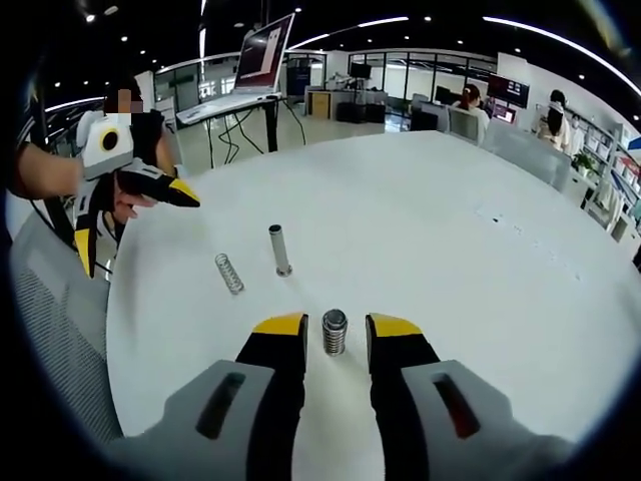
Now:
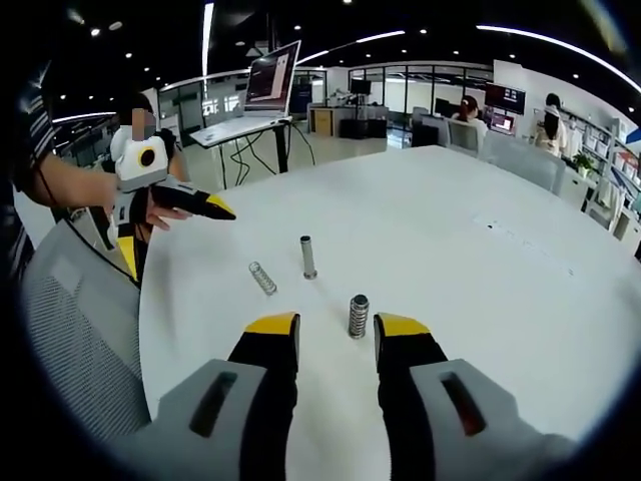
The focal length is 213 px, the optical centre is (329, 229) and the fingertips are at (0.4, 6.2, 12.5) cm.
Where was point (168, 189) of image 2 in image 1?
[134, 174]
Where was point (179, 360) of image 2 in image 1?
[139, 362]
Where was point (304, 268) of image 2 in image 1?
[277, 262]
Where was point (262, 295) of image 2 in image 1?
[228, 294]
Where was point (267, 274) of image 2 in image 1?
[235, 269]
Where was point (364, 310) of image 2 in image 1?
[340, 330]
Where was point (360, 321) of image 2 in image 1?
[335, 338]
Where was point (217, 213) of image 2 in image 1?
[181, 200]
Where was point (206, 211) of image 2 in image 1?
[170, 198]
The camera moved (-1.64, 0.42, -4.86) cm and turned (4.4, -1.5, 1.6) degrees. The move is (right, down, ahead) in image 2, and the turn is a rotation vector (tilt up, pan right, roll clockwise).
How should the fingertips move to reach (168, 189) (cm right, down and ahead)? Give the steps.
In image 1: (134, 174)
Lens distortion: too large to triangulate
Depth ≈ 21.9 cm
Right of the camera ≈ -21.3 cm
Down from the camera ≈ -5.2 cm
Offset = (right, down, depth) - fingertips = (-21.3, -5.2, 21.9) - (0.4, 6.2, 12.5) = (-21.7, -11.4, 9.4) cm
Would closing now pinch that exact spot? no
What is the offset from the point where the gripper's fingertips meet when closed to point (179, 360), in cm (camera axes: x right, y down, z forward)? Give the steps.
In image 1: (139, 362)
Lens distortion: too large to triangulate
Depth ≈ 15.0 cm
Right of the camera ≈ -15.9 cm
Down from the camera ≈ 14.0 cm
Offset = (right, down, depth) - fingertips = (-15.9, 14.0, 15.0) - (0.4, 6.2, 12.5) = (-16.3, 7.8, 2.5) cm
Would closing now pinch that exact spot? no
